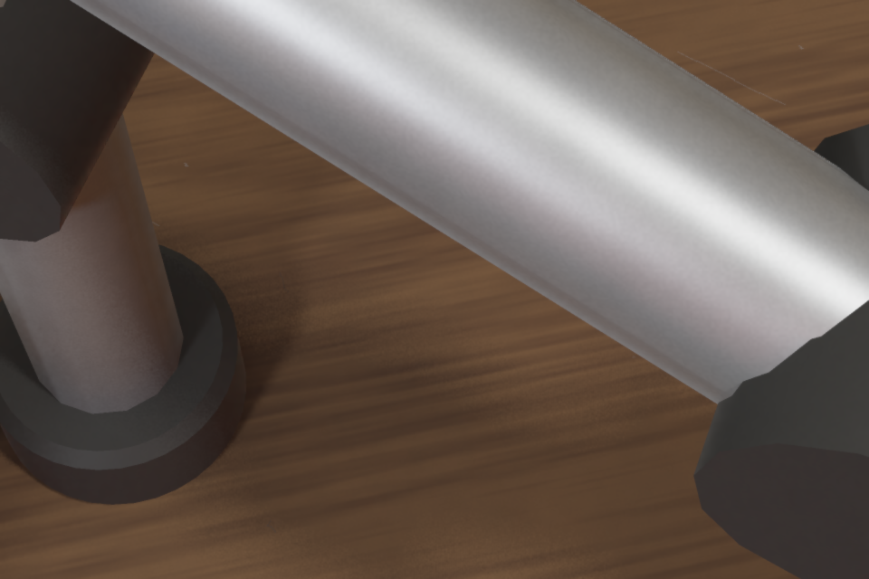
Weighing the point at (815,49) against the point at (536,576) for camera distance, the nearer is the point at (536,576).
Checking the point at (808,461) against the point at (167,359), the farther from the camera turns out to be the point at (167,359).
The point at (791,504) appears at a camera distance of 0.305 metres.
